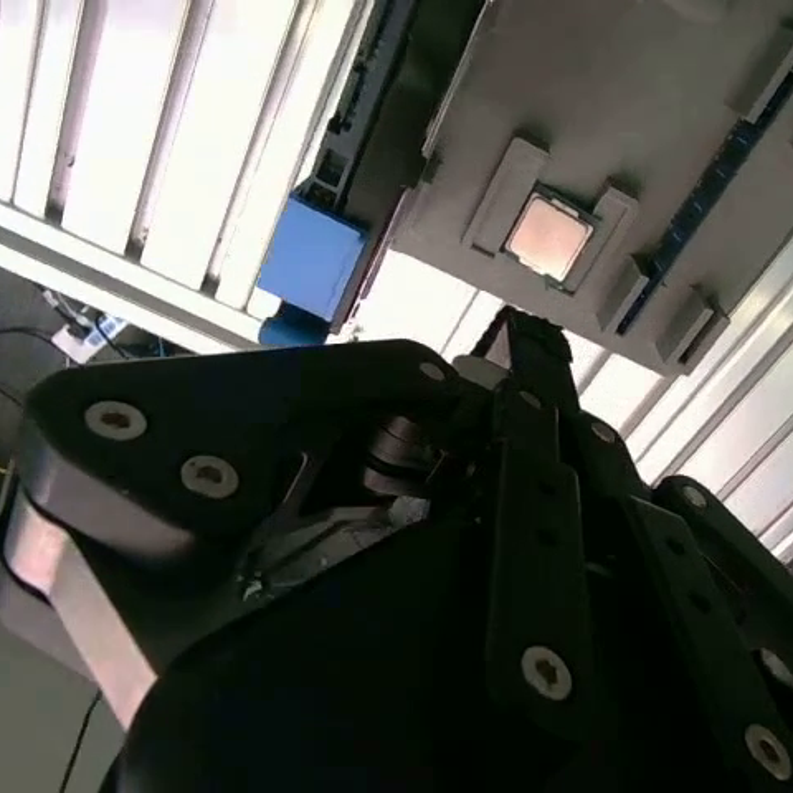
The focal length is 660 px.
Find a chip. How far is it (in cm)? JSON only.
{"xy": [549, 233], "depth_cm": 30.4}
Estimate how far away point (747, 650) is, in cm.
8.0
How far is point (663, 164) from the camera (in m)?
0.294
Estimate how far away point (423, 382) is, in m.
0.110
